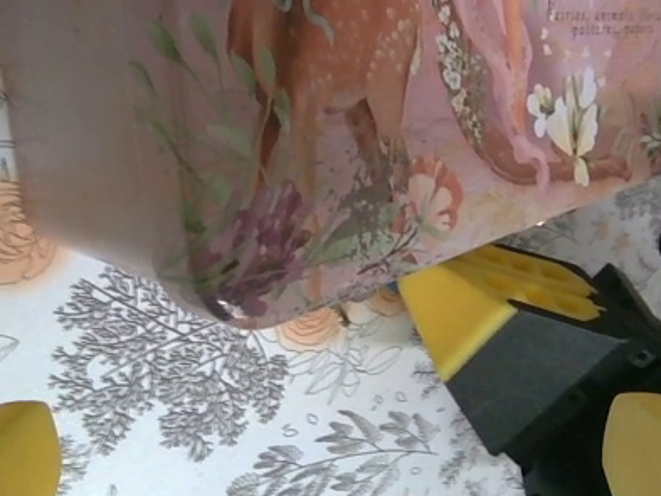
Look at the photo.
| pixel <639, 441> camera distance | 0.09 m |
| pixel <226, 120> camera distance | 0.10 m |
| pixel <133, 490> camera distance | 0.20 m |
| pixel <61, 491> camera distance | 0.18 m |
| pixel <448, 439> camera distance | 0.30 m |
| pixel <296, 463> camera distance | 0.24 m |
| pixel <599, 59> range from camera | 0.18 m |
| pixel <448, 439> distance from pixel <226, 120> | 0.24 m |
